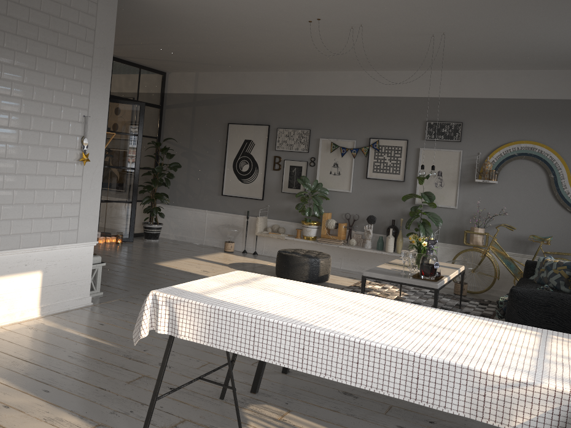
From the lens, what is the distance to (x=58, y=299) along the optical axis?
4836 millimetres

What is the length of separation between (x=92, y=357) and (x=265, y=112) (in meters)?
5.73

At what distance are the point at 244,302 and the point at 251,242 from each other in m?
6.46

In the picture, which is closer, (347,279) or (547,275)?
(547,275)

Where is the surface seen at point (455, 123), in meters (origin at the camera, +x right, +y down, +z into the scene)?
(2.35, -1.26, 7.44)

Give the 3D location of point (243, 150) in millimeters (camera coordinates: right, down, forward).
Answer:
(-703, -1068, 9027)

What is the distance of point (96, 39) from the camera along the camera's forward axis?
4.77m

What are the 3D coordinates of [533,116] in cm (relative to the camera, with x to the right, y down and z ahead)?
(323, -126, 701)

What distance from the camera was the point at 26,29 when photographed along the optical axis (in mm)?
4146

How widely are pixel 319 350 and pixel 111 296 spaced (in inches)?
149

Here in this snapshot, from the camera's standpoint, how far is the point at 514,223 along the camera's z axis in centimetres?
719

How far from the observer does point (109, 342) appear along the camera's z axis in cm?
420

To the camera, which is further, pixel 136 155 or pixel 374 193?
pixel 136 155

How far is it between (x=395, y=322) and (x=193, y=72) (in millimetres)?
7871

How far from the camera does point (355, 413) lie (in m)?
3.37

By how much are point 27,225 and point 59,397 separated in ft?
5.70

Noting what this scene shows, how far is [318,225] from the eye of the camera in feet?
27.0

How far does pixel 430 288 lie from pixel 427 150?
10.3ft

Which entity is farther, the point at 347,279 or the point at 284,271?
the point at 347,279

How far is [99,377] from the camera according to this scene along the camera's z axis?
3537 millimetres

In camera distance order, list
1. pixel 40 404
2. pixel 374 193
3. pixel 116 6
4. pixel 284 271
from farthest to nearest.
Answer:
pixel 374 193 > pixel 284 271 > pixel 116 6 > pixel 40 404

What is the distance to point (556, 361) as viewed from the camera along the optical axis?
2.13 meters

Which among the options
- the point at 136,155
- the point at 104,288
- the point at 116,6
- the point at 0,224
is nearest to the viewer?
the point at 0,224
